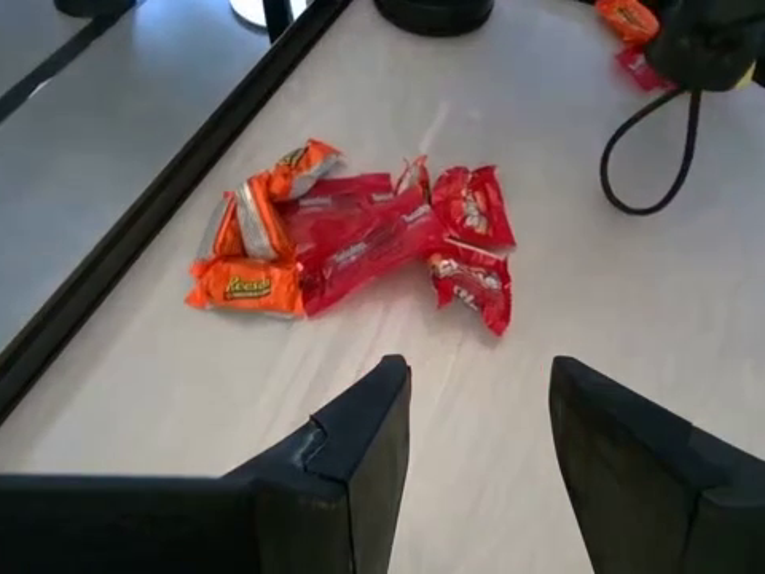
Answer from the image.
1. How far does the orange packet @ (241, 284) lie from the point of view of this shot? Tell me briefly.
About 0.350 meters from the camera.
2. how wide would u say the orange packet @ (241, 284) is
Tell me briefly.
Probably around 0.036 meters.
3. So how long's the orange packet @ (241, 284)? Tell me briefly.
Estimated 0.072 meters.
